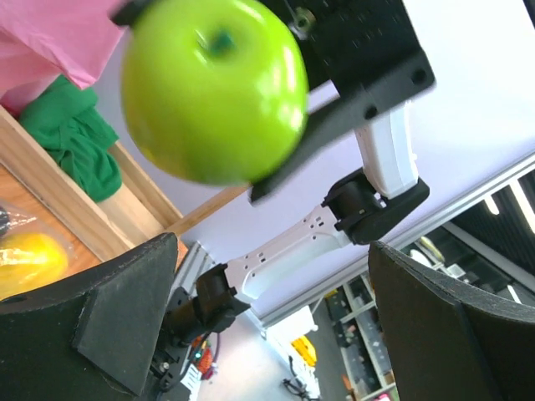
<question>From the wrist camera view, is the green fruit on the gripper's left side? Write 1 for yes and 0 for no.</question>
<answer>1</answer>
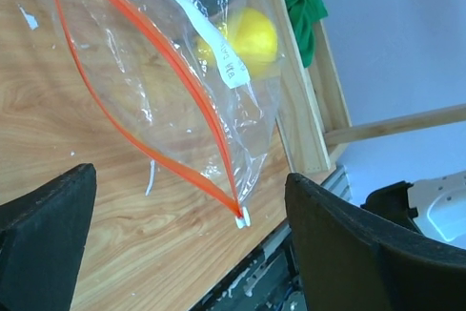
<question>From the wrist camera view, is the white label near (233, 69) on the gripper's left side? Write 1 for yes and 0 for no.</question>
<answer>0</answer>
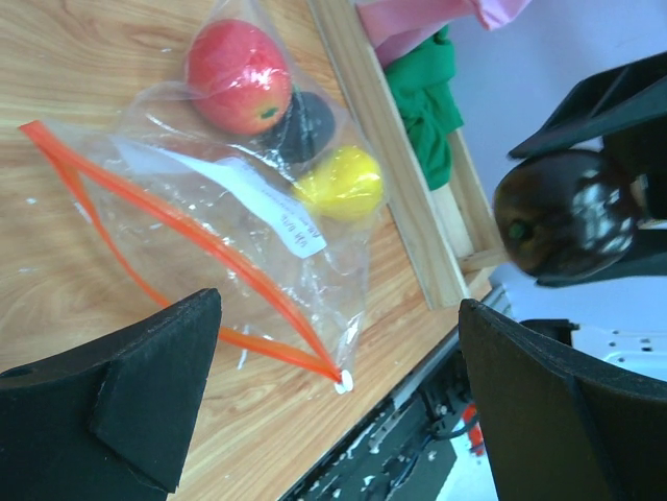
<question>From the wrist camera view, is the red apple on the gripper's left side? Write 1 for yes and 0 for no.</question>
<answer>1</answer>
